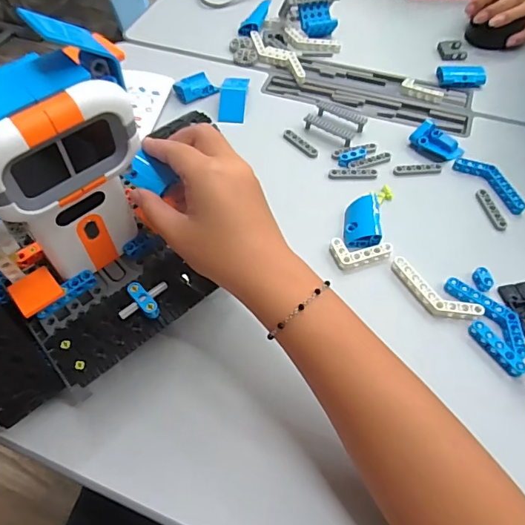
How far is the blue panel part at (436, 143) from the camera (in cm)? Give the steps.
Edges: (415, 129), (455, 160)
Real size ≈ 5.4 cm
Size in the image = √((455 - 415)² + (160 - 129)²) = 51 px
Focal length ≈ 450 px
Depth = focal length · real size / size in the image = 450 · 5.4 / 51 = 47.6 cm
